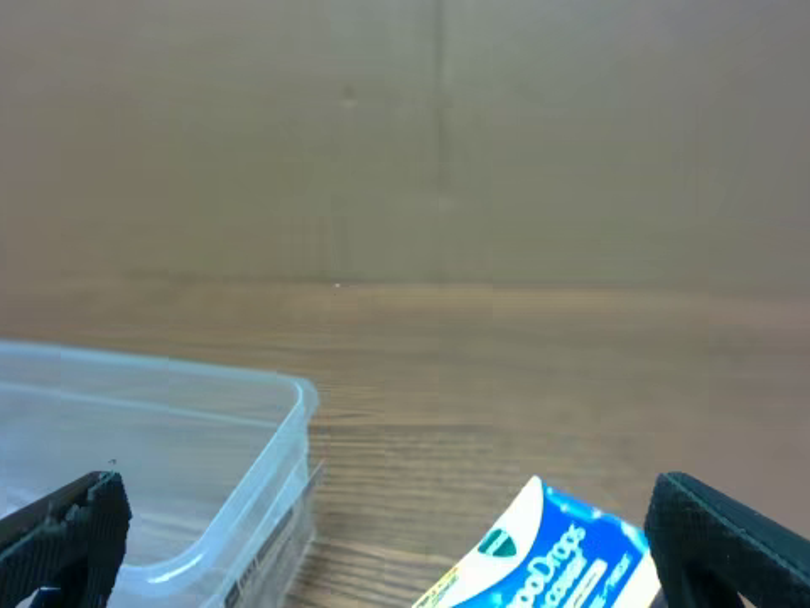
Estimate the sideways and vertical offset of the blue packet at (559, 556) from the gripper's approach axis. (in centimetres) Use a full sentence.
Move the gripper 8.6 cm to the right and 15.0 cm down.
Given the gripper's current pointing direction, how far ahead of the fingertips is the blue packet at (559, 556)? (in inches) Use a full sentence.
The approach-axis offset between the TCP and the blue packet at (559, 556) is 4.6 in.
